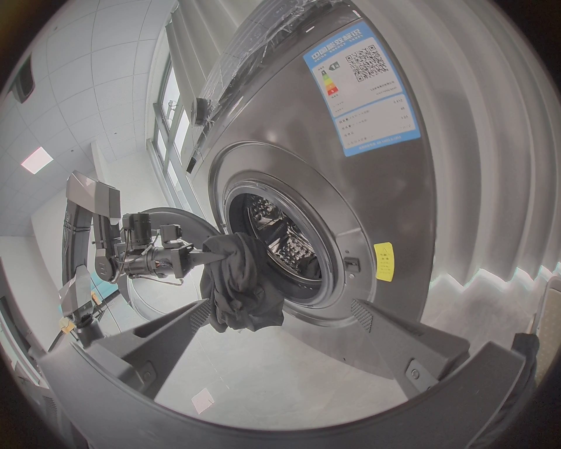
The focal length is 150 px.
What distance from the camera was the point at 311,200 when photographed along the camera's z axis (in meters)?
0.189

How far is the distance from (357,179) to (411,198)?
0.169 feet

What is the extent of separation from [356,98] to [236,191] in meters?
0.254

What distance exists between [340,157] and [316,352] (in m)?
0.630

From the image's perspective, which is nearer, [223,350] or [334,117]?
[334,117]

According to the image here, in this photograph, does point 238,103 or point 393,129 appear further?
point 238,103

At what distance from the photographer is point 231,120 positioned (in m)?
0.196

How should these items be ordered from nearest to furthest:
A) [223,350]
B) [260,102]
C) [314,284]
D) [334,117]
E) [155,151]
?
[334,117] → [260,102] → [314,284] → [223,350] → [155,151]

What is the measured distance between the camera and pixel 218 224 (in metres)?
0.468

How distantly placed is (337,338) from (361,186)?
1.209ft

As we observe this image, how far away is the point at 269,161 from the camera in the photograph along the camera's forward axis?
20.1cm

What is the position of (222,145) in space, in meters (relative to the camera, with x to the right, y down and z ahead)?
(-0.106, -0.142, 0.243)

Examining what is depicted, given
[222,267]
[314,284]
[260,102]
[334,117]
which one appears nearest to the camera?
[334,117]

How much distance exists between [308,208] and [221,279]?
21.4 centimetres

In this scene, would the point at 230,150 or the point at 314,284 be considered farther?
the point at 314,284

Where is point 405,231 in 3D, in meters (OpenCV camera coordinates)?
(0.117, 0.006, 0.118)

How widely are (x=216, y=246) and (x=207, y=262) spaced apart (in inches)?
1.47

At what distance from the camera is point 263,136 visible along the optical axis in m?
0.178

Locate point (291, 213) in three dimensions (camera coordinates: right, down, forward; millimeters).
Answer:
(15, -16, 220)

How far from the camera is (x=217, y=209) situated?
16.92 inches

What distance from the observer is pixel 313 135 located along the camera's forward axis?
137 millimetres

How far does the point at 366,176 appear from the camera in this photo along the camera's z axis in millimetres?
124

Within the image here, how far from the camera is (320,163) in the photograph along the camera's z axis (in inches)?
5.83
